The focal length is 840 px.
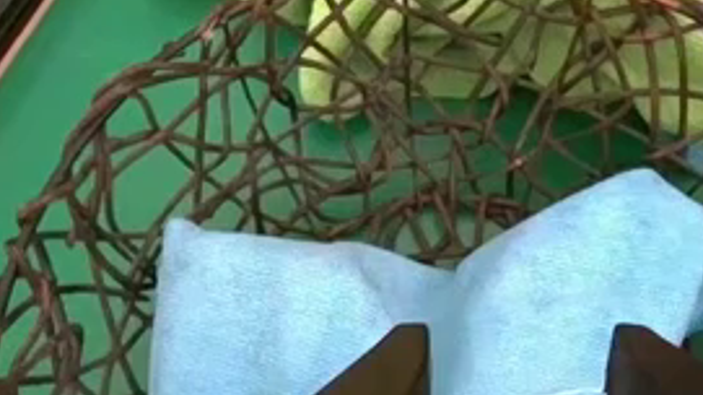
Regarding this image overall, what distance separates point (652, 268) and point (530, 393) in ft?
0.221

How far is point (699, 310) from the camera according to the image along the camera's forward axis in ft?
1.033

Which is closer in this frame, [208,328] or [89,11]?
[208,328]

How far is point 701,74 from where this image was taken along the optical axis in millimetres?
320

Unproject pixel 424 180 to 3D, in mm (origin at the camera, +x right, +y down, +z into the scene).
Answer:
(34, -8, 385)

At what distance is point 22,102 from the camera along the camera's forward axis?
0.426 metres

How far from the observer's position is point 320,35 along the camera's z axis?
0.356 meters

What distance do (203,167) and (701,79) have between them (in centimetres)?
19.9

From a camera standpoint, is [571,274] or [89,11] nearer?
[571,274]

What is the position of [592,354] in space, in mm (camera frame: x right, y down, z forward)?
(90, 58, 305)

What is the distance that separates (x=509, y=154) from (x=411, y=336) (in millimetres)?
282

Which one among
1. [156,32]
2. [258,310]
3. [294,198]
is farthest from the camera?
[156,32]

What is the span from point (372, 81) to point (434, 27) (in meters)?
0.035

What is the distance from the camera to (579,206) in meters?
0.332

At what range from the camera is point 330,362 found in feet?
0.954

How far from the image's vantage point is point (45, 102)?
0.426 meters

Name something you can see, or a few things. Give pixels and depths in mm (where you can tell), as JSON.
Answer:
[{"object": "bright blue towel", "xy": [491, 331], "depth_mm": 313}, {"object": "round black wire bowl", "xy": [79, 294]}]

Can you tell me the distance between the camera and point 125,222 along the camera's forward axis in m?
0.387
